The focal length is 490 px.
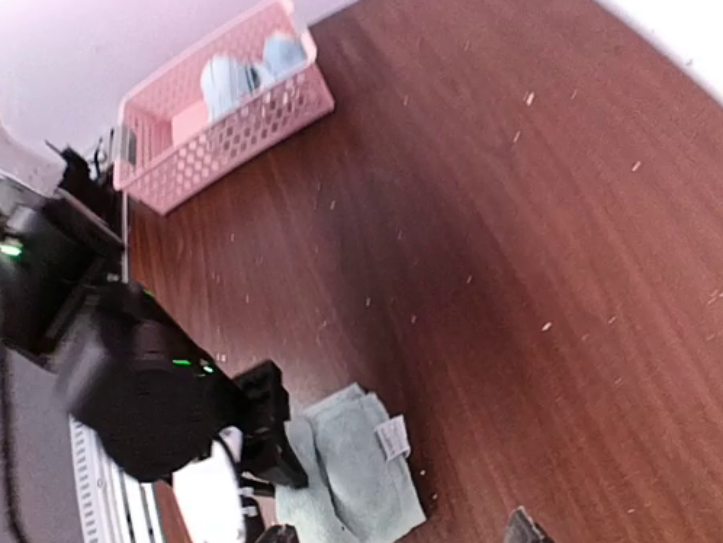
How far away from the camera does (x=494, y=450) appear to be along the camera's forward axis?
0.335 metres

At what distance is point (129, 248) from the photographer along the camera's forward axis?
591 millimetres

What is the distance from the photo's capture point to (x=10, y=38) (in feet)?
1.914

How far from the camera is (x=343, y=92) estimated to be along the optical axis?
0.551 metres

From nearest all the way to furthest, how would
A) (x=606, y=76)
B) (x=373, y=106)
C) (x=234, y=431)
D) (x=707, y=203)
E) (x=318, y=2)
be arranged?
(x=234, y=431), (x=707, y=203), (x=606, y=76), (x=373, y=106), (x=318, y=2)

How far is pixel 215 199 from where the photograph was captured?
559 mm

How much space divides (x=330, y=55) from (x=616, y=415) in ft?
1.727

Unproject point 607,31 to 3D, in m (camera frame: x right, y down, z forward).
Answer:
(0.266, -0.268, 0.450)

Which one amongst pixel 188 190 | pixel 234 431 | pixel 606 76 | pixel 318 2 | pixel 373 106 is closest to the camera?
pixel 234 431

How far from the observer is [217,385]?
11.03 inches

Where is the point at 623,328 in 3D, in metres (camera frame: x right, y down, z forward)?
(0.196, 0.042, 0.332)

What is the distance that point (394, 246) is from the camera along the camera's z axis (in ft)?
1.441

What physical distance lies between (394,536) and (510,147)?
0.351 m

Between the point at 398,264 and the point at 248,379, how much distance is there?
177 millimetres

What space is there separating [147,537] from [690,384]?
0.504 meters

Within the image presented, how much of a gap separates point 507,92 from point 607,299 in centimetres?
24.0

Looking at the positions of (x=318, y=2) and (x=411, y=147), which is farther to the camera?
(x=318, y=2)

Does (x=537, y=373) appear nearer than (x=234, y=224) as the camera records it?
Yes

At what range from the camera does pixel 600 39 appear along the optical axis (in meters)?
0.450

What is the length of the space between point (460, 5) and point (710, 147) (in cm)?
35.1

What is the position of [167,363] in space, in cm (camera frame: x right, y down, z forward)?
(-8.3, 3.8, 19.6)

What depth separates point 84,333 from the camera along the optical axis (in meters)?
0.186

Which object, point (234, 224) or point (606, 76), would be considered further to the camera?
point (234, 224)
